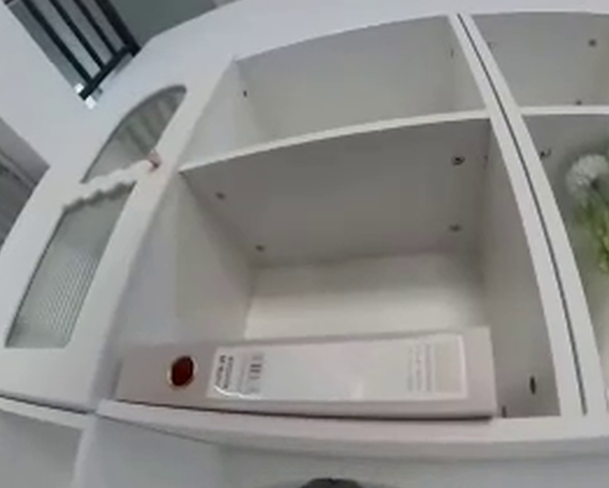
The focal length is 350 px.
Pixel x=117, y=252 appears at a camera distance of 16 in.
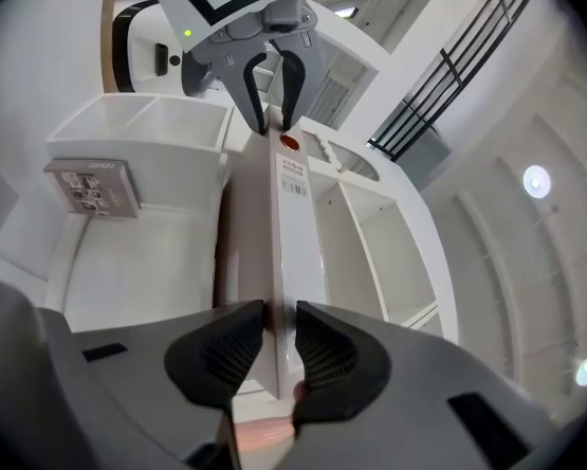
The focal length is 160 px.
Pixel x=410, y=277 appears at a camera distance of 21 in.
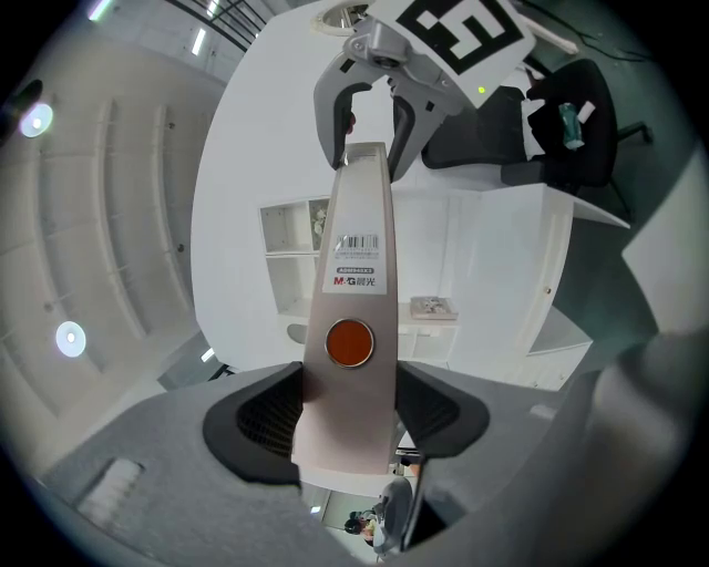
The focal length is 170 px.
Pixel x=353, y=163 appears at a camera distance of 7 in.
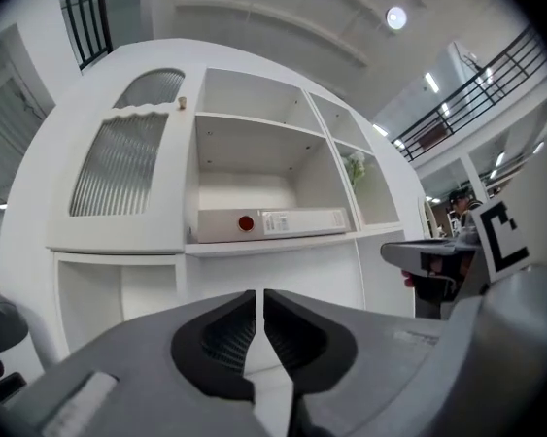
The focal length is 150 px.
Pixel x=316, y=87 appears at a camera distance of 46 in.
